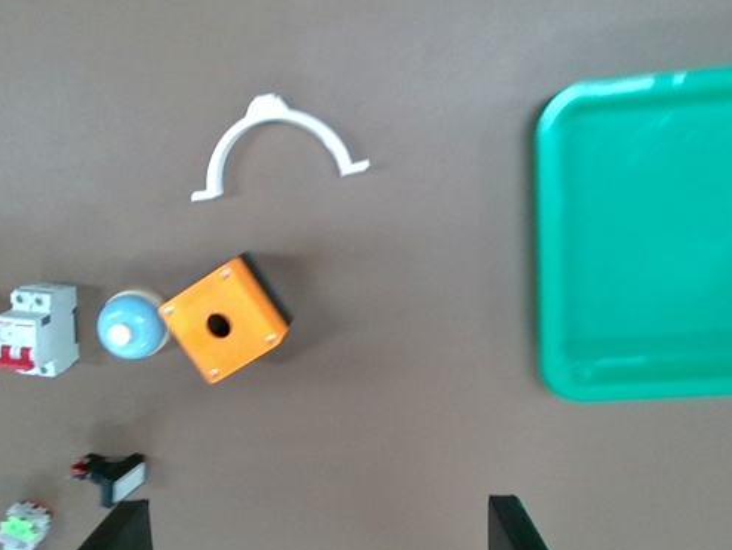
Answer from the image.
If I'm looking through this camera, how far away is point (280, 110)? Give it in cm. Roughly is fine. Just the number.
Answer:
47
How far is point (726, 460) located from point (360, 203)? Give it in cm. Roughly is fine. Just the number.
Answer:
41
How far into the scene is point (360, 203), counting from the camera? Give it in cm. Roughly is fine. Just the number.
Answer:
50
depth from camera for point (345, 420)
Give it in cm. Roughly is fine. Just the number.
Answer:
54
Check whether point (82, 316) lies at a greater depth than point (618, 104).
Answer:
Yes.
